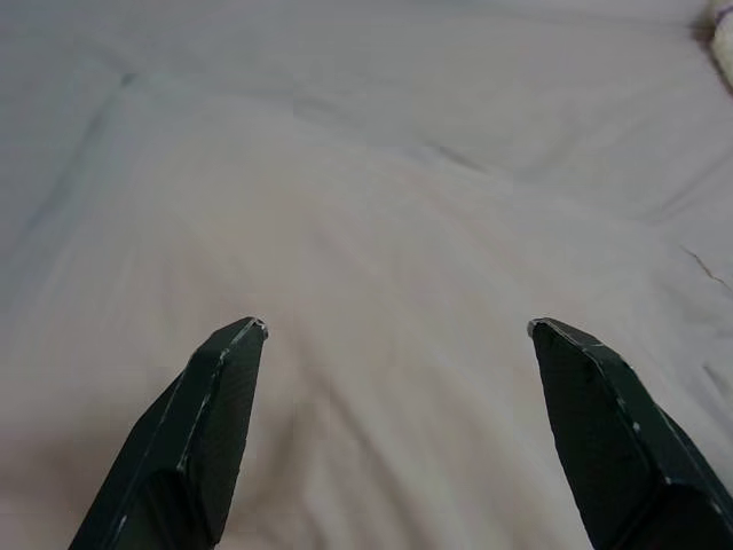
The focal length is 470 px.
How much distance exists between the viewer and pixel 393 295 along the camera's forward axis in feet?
0.867

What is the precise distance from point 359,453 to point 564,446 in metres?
0.152

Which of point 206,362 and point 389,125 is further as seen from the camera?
point 389,125

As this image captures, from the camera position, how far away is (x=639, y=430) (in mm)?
72

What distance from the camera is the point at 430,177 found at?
320 millimetres

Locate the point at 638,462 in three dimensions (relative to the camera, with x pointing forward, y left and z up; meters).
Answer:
(0.070, -0.040, -0.028)

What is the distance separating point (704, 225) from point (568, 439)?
557 mm

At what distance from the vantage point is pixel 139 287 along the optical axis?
0.839 ft

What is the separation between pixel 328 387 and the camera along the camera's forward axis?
23.9 cm

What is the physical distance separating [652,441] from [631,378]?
13 millimetres

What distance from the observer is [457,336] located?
10.15 inches

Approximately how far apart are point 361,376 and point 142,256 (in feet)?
0.462

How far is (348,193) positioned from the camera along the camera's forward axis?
11.81 inches

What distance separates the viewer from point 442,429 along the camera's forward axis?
237mm

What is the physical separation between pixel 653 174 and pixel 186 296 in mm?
559

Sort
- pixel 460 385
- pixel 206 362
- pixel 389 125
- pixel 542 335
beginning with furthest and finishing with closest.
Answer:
pixel 389 125, pixel 460 385, pixel 542 335, pixel 206 362

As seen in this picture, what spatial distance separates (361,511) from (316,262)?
5.13 inches

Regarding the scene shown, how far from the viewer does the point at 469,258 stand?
0.943 ft

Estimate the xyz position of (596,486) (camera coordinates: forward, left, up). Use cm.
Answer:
(8.1, -3.9, -3.7)

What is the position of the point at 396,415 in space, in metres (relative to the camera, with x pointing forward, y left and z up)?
(0.237, -0.014, -0.072)

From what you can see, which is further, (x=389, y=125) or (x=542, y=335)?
(x=389, y=125)

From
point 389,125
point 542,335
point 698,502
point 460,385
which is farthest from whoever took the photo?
point 389,125

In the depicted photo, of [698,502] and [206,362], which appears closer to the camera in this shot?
[698,502]
